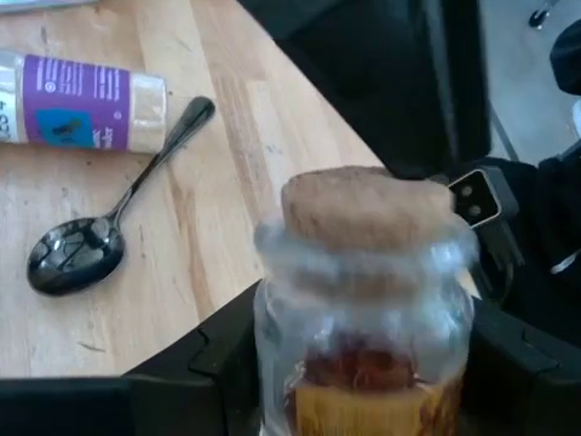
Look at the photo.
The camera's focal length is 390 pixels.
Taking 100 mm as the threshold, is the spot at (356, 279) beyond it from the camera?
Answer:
no
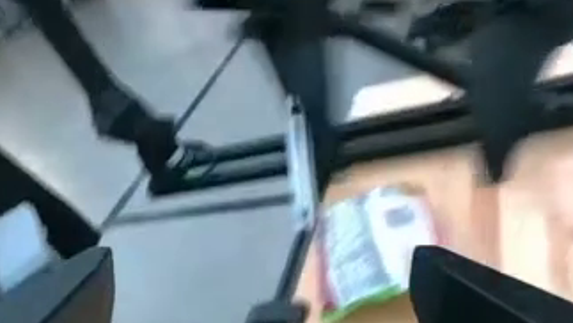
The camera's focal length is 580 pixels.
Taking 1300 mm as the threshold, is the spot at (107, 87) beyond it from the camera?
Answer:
no
